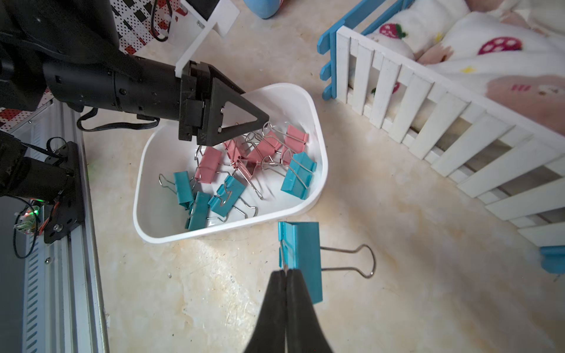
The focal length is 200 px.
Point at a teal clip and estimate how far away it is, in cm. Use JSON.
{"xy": [303, 166], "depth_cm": 25.8}
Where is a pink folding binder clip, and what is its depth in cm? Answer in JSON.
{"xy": [269, 145], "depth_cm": 29.0}
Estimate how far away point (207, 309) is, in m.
0.247
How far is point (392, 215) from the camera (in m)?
0.233
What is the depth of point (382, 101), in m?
0.232
